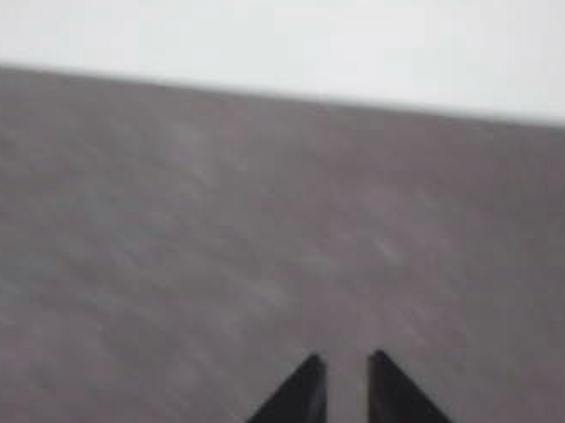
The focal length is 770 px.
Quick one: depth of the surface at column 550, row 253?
I'd estimate 493 mm.
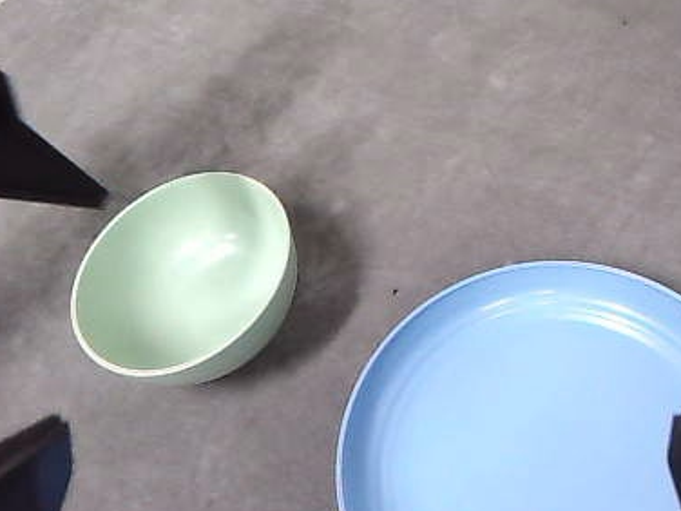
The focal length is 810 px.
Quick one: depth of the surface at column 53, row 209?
I'd estimate 620 mm.
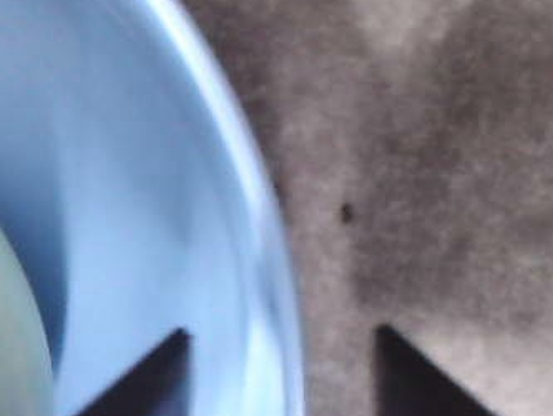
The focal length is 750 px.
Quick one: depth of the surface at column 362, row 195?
I'd estimate 132 mm.
